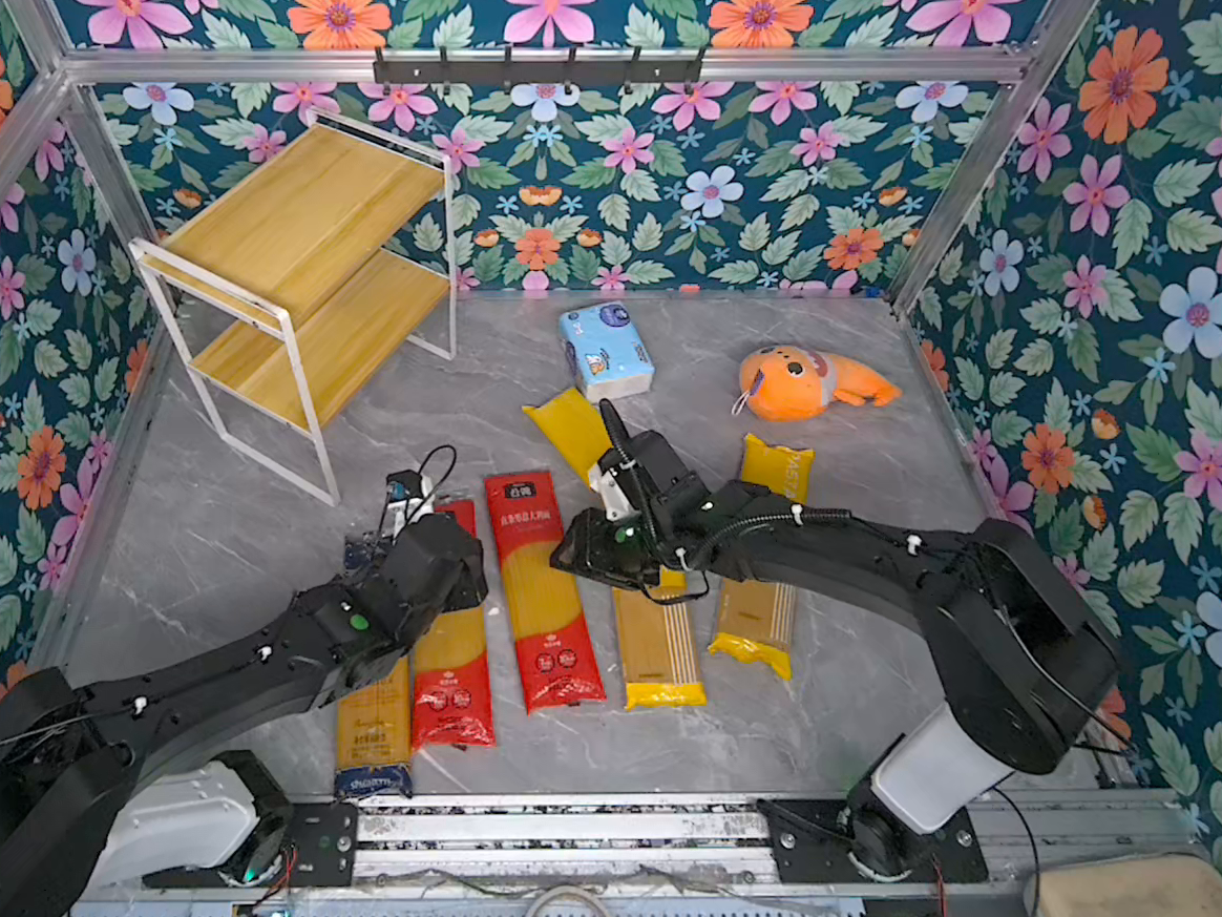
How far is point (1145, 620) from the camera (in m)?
0.815
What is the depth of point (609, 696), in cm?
84.6
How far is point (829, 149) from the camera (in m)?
1.065
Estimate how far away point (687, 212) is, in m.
1.149
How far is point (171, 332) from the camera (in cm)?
90.1
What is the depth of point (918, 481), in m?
1.016
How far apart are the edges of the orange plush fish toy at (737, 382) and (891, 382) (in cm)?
23.6
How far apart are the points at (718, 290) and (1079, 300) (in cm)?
48.0
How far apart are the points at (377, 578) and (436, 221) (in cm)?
67.0
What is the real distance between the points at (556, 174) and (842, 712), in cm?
75.8
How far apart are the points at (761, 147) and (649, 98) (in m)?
0.181
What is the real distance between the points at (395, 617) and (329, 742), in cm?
27.7
